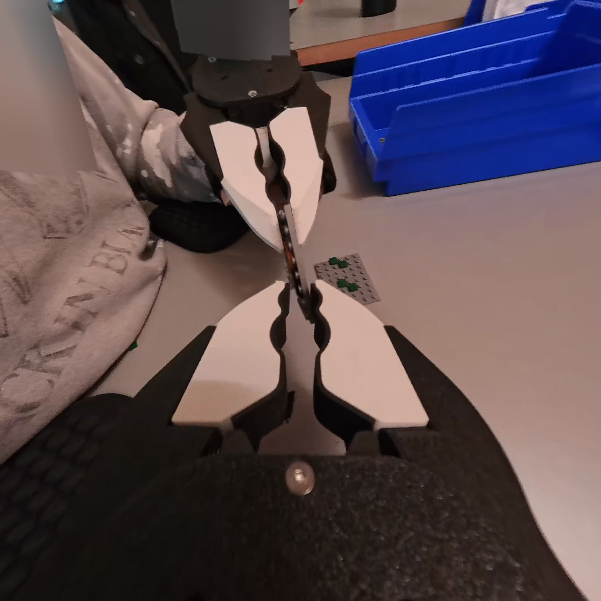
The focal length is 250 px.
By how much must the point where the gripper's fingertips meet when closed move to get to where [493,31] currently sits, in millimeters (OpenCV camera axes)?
(260, -354, 196)

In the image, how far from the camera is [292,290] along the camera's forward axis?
261 millimetres

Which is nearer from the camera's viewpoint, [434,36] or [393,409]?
[393,409]

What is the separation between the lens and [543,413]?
167 mm

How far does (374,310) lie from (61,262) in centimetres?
27.7

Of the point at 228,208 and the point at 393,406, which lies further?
the point at 228,208

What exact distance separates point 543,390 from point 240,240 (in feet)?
1.041

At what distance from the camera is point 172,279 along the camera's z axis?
30.2cm

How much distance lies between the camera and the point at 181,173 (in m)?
0.318

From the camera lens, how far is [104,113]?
0.972 feet

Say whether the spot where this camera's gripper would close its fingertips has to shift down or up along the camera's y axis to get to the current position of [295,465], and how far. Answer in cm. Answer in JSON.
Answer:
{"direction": "down", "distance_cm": 4.2}

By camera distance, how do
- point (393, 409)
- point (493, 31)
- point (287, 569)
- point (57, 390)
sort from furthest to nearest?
point (493, 31) → point (57, 390) → point (393, 409) → point (287, 569)

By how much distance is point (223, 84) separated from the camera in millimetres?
164

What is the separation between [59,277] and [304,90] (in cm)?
24.3

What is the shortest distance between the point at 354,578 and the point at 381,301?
21.4 cm

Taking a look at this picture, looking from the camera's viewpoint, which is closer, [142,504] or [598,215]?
[142,504]

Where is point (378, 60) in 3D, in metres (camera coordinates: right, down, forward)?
(0.111, -0.341, 0.359)

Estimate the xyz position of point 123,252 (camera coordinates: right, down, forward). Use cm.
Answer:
(-18.4, -5.0, 26.1)

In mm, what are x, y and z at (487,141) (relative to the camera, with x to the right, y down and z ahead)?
(198, -168, 266)

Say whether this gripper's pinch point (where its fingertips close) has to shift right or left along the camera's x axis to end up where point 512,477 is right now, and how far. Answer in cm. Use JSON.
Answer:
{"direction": "right", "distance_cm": 4.5}

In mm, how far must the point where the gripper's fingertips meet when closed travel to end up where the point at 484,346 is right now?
160

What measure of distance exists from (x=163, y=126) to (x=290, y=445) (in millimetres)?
389

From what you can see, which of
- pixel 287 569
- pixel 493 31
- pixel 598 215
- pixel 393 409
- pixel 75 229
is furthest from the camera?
pixel 493 31

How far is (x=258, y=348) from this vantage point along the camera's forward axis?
0.085m

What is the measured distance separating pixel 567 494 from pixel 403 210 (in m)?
0.272

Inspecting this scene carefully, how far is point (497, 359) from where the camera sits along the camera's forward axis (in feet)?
0.626

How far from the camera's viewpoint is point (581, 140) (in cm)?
27.2
